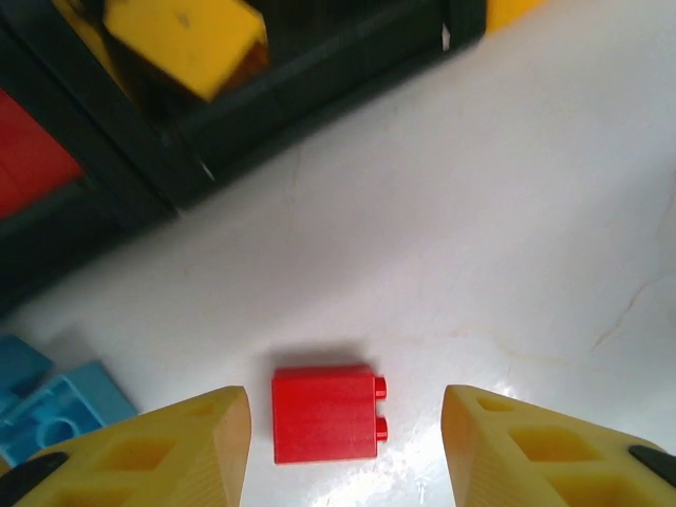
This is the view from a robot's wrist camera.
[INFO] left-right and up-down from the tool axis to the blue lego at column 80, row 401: Left by 91 millimetres, down by 36 millimetres
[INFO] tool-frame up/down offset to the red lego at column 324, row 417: Down by 48 millimetres
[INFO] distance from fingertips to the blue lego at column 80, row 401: 104 millimetres
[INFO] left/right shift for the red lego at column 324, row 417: Left by 7 millimetres
